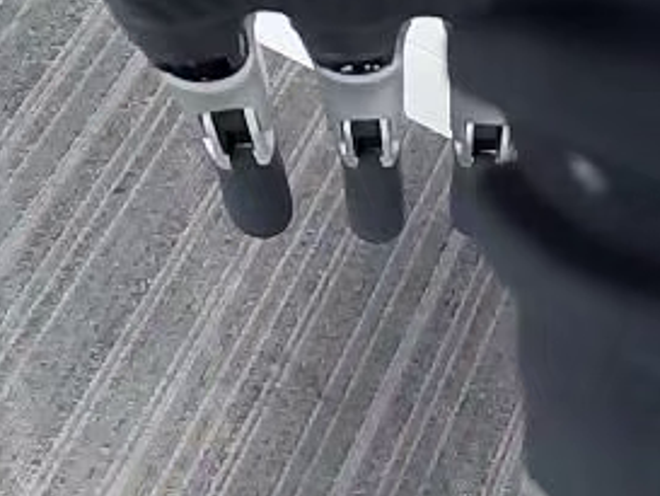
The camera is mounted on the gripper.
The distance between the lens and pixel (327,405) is 57.2 centimetres.
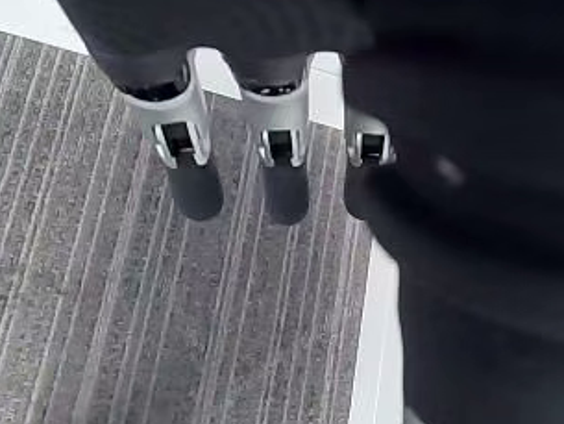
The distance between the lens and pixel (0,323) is 57.0 centimetres.
